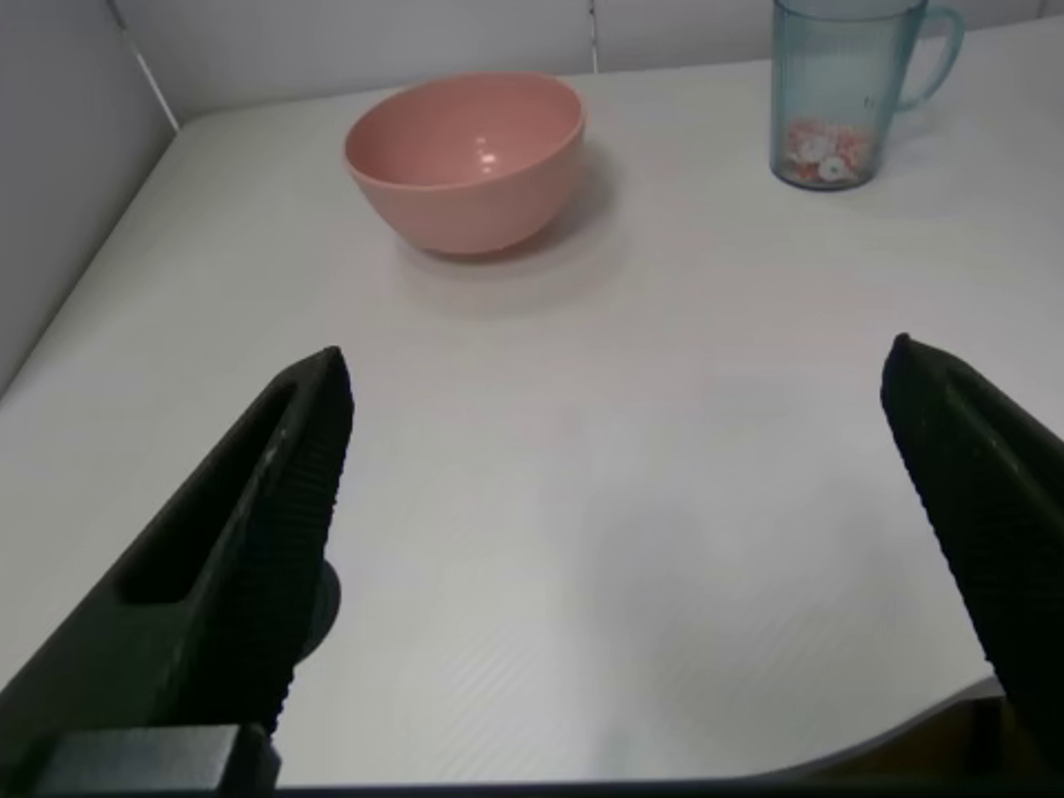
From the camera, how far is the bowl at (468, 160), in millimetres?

501 millimetres.

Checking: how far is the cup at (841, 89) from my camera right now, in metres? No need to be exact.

0.41 metres.

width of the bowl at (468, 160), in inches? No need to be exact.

6 inches.

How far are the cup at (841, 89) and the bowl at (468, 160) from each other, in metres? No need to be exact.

0.24 metres.

